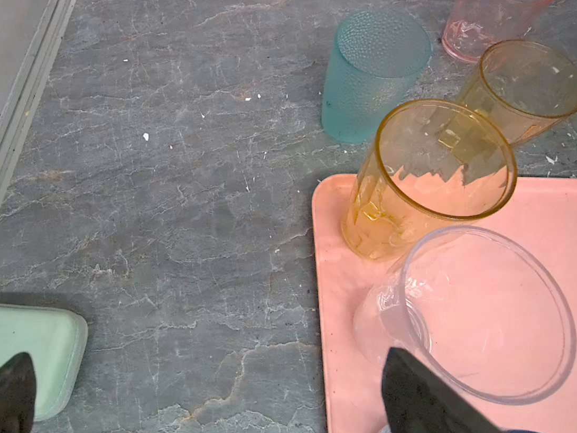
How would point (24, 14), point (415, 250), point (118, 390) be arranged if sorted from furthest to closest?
point (24, 14) → point (118, 390) → point (415, 250)

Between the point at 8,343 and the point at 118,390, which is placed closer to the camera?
the point at 8,343

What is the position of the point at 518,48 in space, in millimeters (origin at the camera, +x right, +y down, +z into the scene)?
(210, -150, 374)

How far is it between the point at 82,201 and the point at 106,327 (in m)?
0.13

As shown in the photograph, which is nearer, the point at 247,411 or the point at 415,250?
the point at 415,250

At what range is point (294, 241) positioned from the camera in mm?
365

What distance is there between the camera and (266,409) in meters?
0.31

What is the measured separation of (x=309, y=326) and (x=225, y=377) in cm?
8.5

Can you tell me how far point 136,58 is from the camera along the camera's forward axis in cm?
41.9

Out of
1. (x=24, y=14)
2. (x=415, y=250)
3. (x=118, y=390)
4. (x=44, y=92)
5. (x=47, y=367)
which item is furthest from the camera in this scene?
(x=24, y=14)

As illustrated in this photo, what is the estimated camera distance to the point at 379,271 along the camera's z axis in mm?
362

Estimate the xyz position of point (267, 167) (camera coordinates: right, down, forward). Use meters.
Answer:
(-0.025, -0.051, 0.390)

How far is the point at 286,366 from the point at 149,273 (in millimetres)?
147

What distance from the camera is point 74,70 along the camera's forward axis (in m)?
0.40

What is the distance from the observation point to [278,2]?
48.0 cm

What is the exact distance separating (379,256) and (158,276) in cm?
20.4

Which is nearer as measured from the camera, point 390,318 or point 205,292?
point 390,318

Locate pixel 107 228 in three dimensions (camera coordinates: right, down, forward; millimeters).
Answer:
(-188, 13, 341)

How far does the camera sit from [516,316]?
24.7cm

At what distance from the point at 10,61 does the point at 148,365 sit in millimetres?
445

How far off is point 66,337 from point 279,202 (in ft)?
0.75

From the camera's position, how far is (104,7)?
44.5 cm

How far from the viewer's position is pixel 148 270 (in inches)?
13.15
